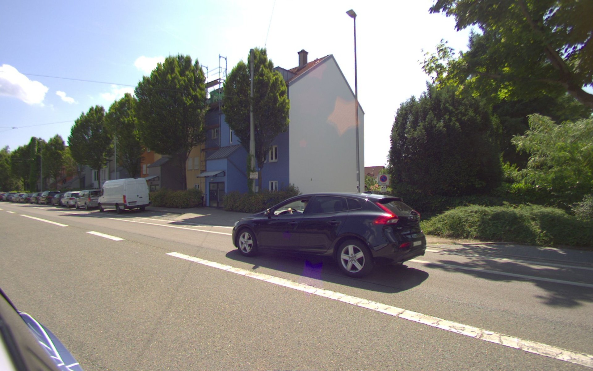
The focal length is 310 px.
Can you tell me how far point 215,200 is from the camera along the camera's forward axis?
81.8 ft

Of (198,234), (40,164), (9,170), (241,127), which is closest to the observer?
(198,234)

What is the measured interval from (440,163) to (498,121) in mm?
3970

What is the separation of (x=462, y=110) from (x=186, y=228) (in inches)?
529

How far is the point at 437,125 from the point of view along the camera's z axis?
45.7 ft

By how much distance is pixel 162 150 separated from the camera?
2632 centimetres

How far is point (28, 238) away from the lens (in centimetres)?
1010

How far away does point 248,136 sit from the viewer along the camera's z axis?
21.4m

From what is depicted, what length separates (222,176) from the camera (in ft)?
80.1

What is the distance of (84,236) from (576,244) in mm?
14577

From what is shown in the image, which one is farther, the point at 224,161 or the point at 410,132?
the point at 224,161

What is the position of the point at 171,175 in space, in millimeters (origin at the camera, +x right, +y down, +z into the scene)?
(-12672, -914, 32398)

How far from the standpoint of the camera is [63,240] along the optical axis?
9416 millimetres

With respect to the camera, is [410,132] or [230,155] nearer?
[410,132]

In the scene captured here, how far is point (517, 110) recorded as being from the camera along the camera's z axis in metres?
23.1

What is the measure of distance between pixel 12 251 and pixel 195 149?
2468cm

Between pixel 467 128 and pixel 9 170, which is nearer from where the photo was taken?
pixel 467 128

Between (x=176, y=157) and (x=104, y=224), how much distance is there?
14.1 meters

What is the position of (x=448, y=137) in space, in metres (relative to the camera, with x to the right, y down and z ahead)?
(6.89, -2.02, 13.54)

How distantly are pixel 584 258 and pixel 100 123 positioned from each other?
48.4 meters

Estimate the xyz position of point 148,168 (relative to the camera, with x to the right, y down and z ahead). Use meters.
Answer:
(-15.49, -1.70, 33.16)

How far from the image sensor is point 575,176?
42.4 ft

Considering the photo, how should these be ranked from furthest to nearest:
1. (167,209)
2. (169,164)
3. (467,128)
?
(169,164)
(167,209)
(467,128)
